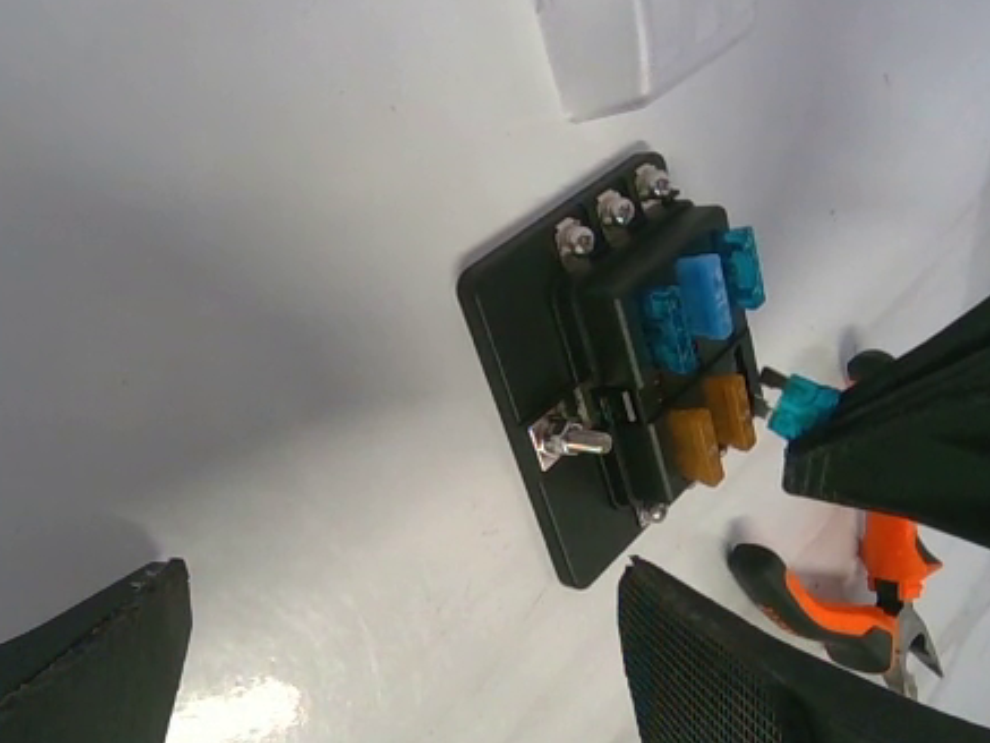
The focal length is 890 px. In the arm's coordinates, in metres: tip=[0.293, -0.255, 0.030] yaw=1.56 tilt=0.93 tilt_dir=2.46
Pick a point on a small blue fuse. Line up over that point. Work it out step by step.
Small blue fuse: at (735, 245)
Spot straight below the gripper: (287, 542)
Gap right in the image ≈ 0.103 m
Gap up in the image ≈ 0.057 m
Image right, in the arm's axes = (cos(yaw), sin(yaw)) = (cos(1.56), sin(1.56)) = (0.011, 1.000)
Image up, in the arm's axes = (-sin(yaw), cos(yaw)) = (-1.000, 0.011)
Move = gap right × image right + gap up × image up = 0.103 × (0.011, 1.000) + 0.057 × (-1.000, 0.011) = (-0.056, 0.104) m
New position = tip + move = (0.293, -0.255) + (-0.056, 0.104) = (0.237, -0.151) m
Length of the move = √((-0.056)² + 0.104²) = 0.118 m
Lined up before moving (within 0.02 m)? 0.118 ≥ 0.02, so no
